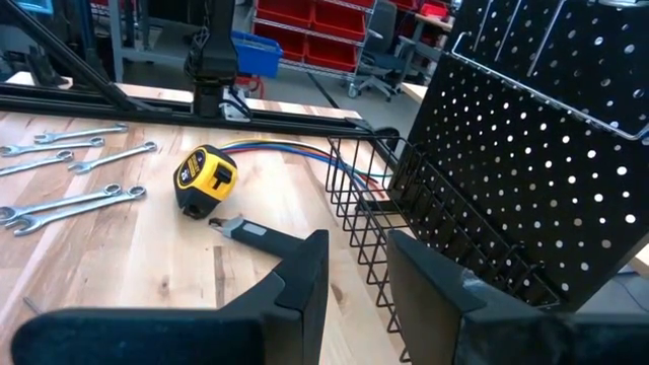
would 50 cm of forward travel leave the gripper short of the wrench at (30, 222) nope
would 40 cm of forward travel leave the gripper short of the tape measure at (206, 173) nope
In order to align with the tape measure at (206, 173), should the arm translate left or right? left
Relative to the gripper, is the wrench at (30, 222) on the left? yep
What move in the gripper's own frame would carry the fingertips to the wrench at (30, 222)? 34.2 cm to the left; 11.2 cm down; 23.0 cm forward
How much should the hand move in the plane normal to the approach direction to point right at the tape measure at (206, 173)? 16.0 cm to the left; 7.5 cm down
